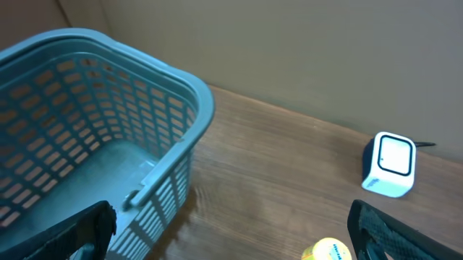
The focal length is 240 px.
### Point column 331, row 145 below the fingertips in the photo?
no

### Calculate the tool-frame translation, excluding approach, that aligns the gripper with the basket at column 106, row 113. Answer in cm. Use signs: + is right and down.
-24.8, 10.0

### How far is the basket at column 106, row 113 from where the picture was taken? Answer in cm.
46.3

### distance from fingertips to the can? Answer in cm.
36.0

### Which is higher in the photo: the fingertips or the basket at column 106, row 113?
the basket at column 106, row 113

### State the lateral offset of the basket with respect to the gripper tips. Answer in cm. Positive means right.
-24.8

